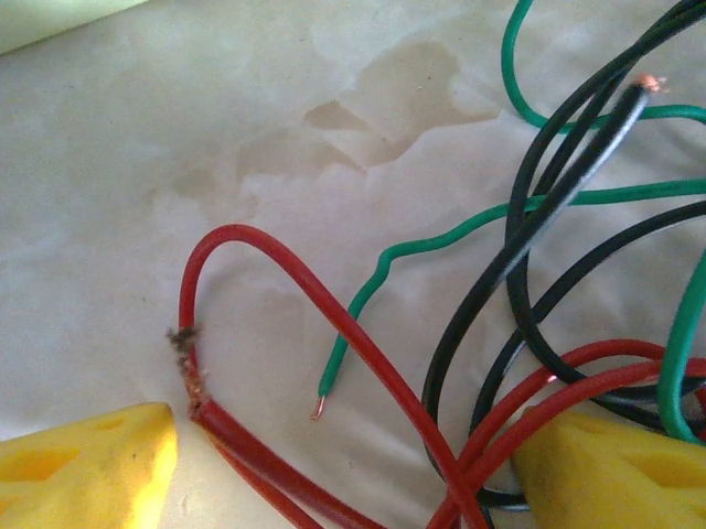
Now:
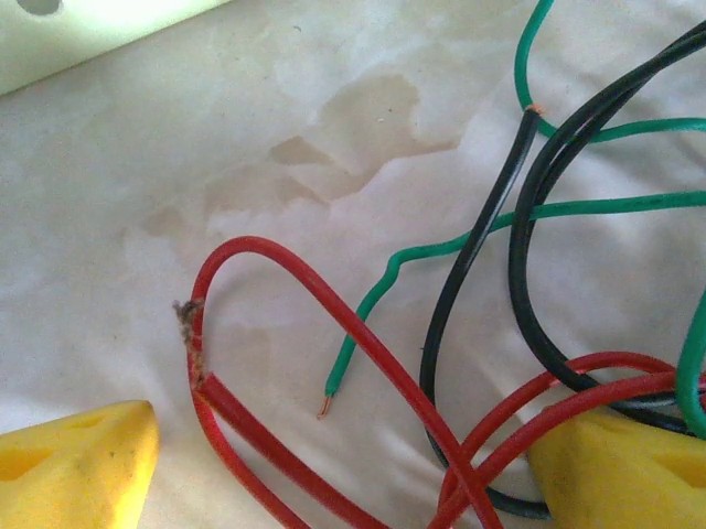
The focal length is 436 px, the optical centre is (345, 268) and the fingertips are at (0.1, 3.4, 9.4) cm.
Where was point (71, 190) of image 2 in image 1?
[97, 147]
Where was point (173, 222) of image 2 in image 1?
[205, 183]
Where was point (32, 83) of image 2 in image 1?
[57, 34]
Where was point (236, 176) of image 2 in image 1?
[271, 139]
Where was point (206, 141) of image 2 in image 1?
[240, 102]
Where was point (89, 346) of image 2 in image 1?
[117, 308]
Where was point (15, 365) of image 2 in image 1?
[40, 324]
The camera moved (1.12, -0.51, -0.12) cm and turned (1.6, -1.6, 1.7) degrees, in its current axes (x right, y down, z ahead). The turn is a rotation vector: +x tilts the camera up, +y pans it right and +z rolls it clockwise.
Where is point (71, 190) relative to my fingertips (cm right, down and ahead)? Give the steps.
Match in image 1: (97, 147)
Lens distortion: small
Without the rotation = (97, 147) rotated by (-1.6, 1.6, -1.7) degrees = (111, 169)
Disparity in x = 111 - 71 = 40 px
Pixels from centre = 111 - 345 = -234 px
Depth = (focal length * move right - pixels from centre * move ahead) / disparity = (436 * 1.12 - (-234) * (-0.12)) / 40 = (488.32 - 28.08) / 40 = 460.24 / 40 = 11.5 cm
Right of the camera = (x - centre x) * depth / focal length = (71 - 345) * 11.5 / 436 = -7.2 cm
Down from the camera = (y - centre y) * depth / focal length = (190 - 268) * 11.5 / 436 = -2.1 cm
From the fingertips = (right, down, depth) - fingertips = (-7.2, -2.1, 11.5) - (0.1, 3.4, 9.4) = (-7.3, -5.5, 2.1) cm
Between the fingers? no
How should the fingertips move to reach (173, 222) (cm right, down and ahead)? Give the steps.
Match in image 1: (205, 183)
Lens distortion: small
Without the rotation = (205, 183) rotated by (-1.6, 1.6, -1.7) degrees = (217, 200)
Disparity in x = 217 - 173 = 44 px
Pixels from centre = 217 - 345 = -128 px
Depth = (focal length * move right - pixels from centre * move ahead) / disparity = (436 * 1.12 - (-128) * (-0.12)) / 44 = (488.32 - 15.36) / 44 = 472.96 / 44 = 10.7 cm
Right of the camera = (x - centre x) * depth / focal length = (173 - 345) * 10.7 / 436 = -4.2 cm
Down from the camera = (y - centre y) * depth / focal length = (222 - 268) * 10.7 / 436 = -1.1 cm
From the fingertips = (right, down, depth) - fingertips = (-4.2, -1.1, 10.7) - (0.1, 3.4, 9.4) = (-4.3, -4.5, 1.3) cm
Between the fingers? no
